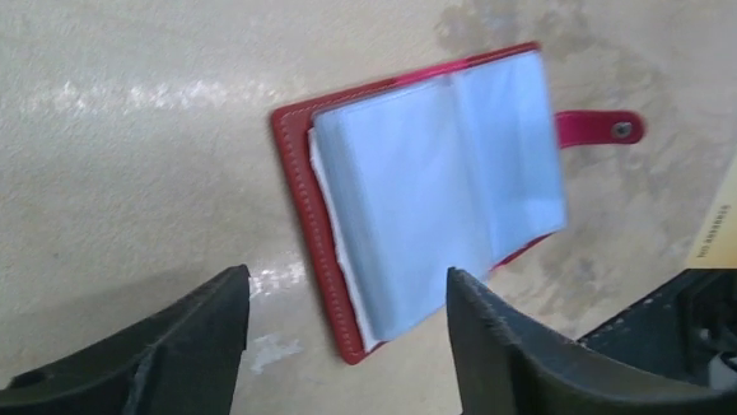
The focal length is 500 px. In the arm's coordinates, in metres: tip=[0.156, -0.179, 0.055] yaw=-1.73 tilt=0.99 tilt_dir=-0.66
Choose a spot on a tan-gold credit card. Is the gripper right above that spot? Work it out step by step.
Tan-gold credit card: at (735, 241)
Spot straight below the gripper: (283, 260)
Gap right in the picture ≈ 0.149 m
Gap up in the picture ≈ 0.007 m
Picture right, in the arm's axes = (cos(yaw), sin(yaw)) = (cos(-1.73), sin(-1.73)) = (-0.159, -0.987)
Picture up, in the arm's axes = (-sin(yaw), cos(yaw)) = (0.987, -0.159)
Move = gap right * picture right + gap up * picture up = 0.149 * (-0.159, -0.987) + 0.007 * (0.987, -0.159) = (-0.017, -0.148) m
Target = tip + move = (0.156, -0.179) + (-0.017, -0.148) = (0.139, -0.327) m
Distance to move = sqrt((-0.017)^2 + (-0.148)^2) = 0.149 m
Lined up (within 0.02 m)? 0.149 >= 0.02, so no
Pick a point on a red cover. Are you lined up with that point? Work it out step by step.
Red cover: at (578, 126)
Spot straight below the gripper: (283, 260)
Gap right in the picture ≈ 0.174 m
Gap up in the picture ≈ 0.061 m
Picture right, in the arm's axes = (cos(yaw), sin(yaw)) = (cos(-1.73), sin(-1.73)) = (-0.159, -0.987)
Picture up, in the arm's axes = (-sin(yaw), cos(yaw)) = (0.987, -0.159)
Move = gap right * picture right + gap up * picture up = 0.174 * (-0.159, -0.987) + 0.061 * (0.987, -0.159) = (0.033, -0.181) m
Target = tip + move = (0.156, -0.179) + (0.033, -0.181) = (0.189, -0.360) m
Distance to move = sqrt(0.033^2 + (-0.181)^2) = 0.184 m
Lined up (within 0.02 m)? 0.184 >= 0.02, so no
